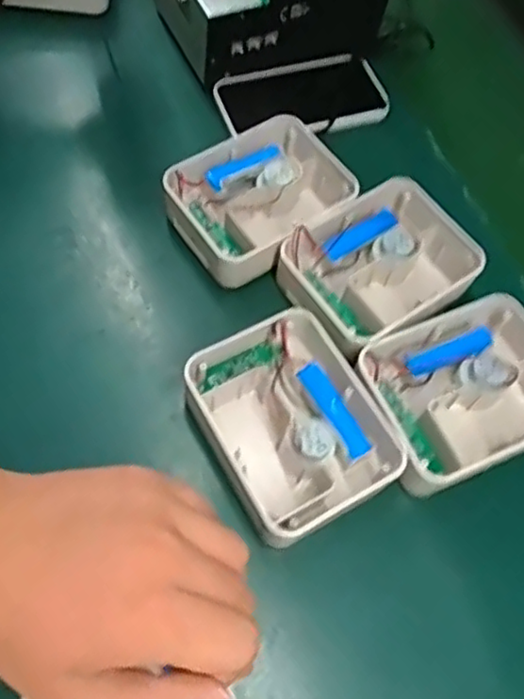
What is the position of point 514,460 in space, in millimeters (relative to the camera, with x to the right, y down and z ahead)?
(172, 75, 473)

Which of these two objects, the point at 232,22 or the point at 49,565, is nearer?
the point at 49,565

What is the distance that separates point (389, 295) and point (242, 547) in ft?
0.803

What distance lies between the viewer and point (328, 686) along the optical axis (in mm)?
404

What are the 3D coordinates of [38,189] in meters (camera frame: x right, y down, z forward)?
(-0.179, -0.128, 0.516)

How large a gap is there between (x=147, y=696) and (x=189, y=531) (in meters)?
0.066

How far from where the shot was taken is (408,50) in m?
0.618

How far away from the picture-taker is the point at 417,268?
0.516 m

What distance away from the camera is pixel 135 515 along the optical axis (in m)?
0.296

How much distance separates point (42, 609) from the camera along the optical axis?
0.280 meters

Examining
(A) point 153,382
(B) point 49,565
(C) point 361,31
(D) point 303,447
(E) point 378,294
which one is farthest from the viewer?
(C) point 361,31

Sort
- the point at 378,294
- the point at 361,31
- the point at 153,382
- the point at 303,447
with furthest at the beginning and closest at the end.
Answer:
the point at 361,31 > the point at 378,294 > the point at 153,382 > the point at 303,447

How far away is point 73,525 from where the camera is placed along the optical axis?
0.286 meters

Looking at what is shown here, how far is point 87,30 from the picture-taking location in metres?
0.604

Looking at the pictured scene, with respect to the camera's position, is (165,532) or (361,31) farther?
(361,31)

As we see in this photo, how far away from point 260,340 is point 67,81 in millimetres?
316

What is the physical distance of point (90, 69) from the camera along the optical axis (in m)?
0.592

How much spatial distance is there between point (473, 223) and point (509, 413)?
7.13 inches

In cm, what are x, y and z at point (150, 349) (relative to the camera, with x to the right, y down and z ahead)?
(-8.1, 0.0, 47.8)

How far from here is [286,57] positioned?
57.7 centimetres

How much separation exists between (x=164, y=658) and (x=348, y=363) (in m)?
0.231

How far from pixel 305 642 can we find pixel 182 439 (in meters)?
0.141
